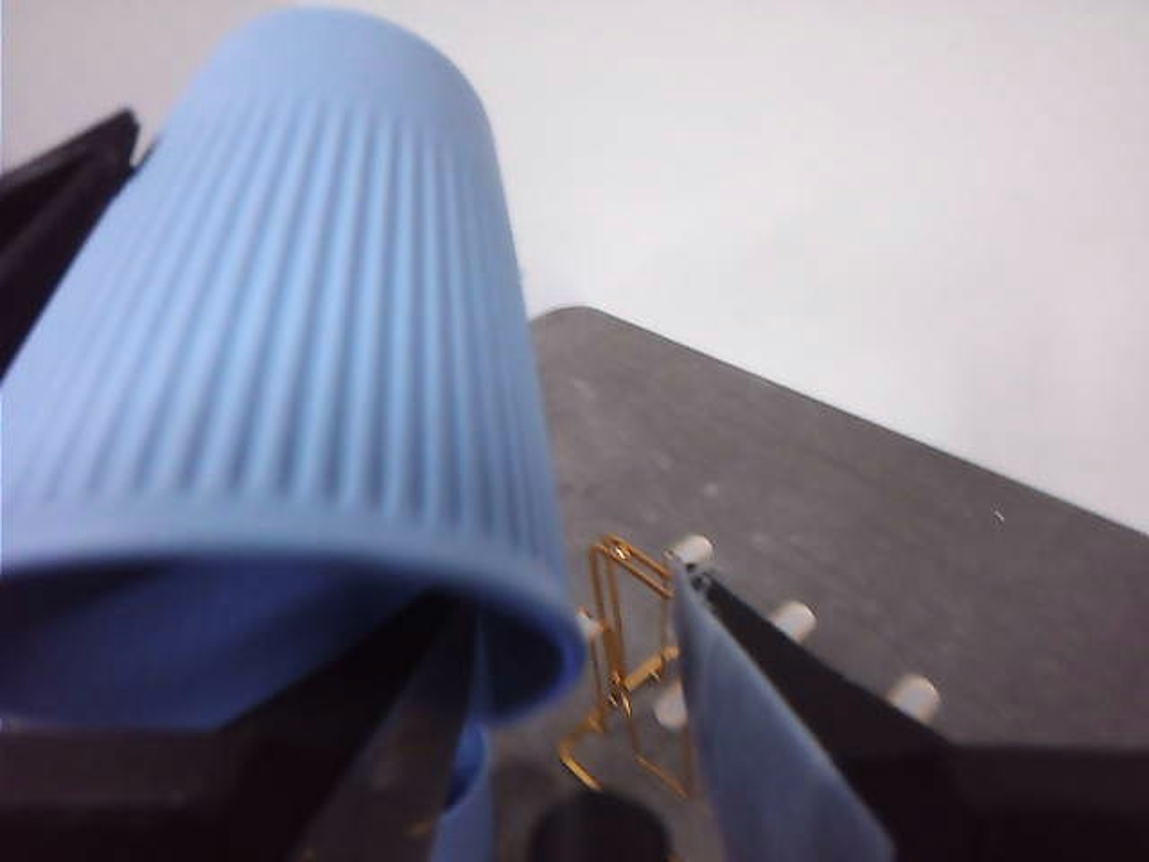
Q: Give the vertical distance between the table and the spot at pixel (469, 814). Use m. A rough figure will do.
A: It's 0.08 m up.
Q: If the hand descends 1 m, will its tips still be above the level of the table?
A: no
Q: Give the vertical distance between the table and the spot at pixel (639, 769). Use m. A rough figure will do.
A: It's 0.00 m up.
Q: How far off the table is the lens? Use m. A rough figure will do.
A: The camera is at 0.53 m.
